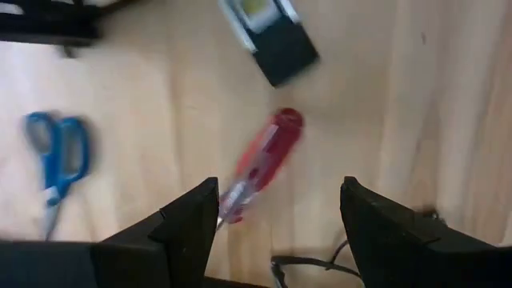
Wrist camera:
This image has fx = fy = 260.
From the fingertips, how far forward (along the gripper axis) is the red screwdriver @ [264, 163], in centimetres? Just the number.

8.8

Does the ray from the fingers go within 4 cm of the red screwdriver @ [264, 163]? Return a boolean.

true

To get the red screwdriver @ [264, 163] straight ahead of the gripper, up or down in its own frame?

down

